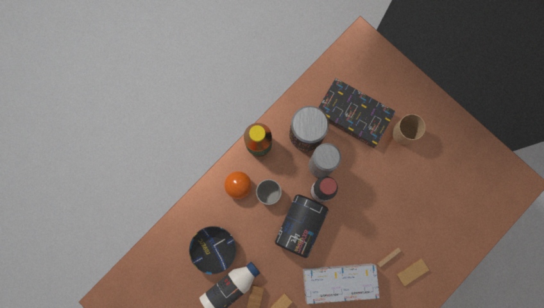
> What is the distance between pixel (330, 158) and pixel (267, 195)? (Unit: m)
0.187 meters
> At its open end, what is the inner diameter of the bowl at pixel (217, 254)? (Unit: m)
0.092 meters
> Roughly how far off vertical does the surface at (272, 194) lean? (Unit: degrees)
90°
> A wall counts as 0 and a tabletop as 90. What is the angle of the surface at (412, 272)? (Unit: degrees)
90°
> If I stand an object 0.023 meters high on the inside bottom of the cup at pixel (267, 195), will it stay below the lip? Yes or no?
yes
